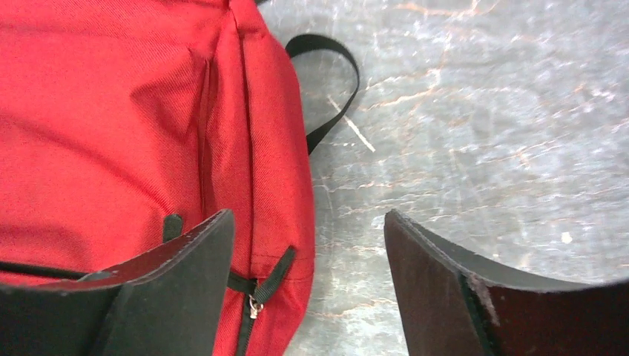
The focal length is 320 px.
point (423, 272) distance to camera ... 9.8 centimetres
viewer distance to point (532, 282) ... 6.6 centimetres
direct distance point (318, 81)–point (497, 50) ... 18.3 centimetres
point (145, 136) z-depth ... 17.8 centimetres
